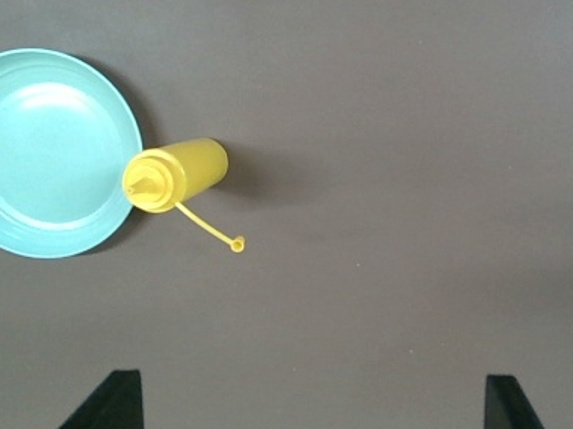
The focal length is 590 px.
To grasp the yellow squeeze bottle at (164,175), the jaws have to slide left.
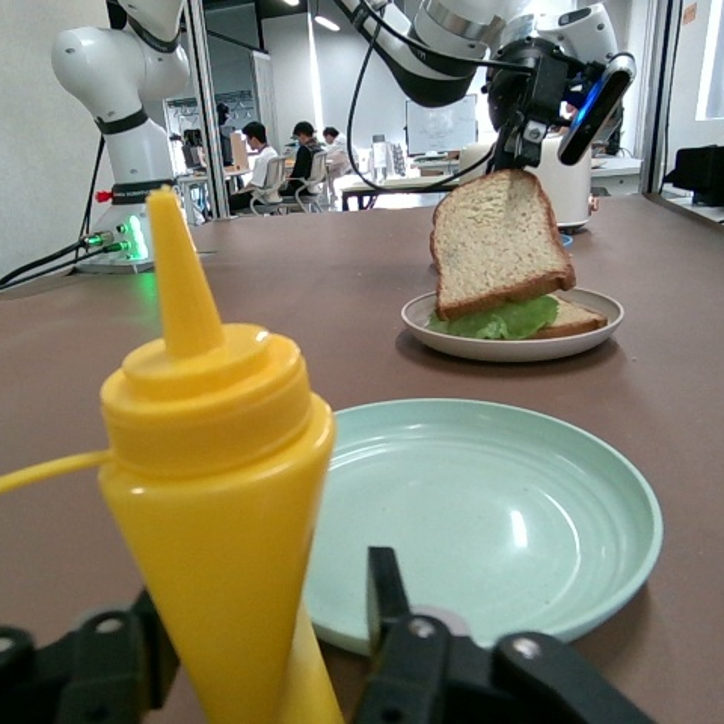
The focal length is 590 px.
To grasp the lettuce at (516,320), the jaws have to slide right.
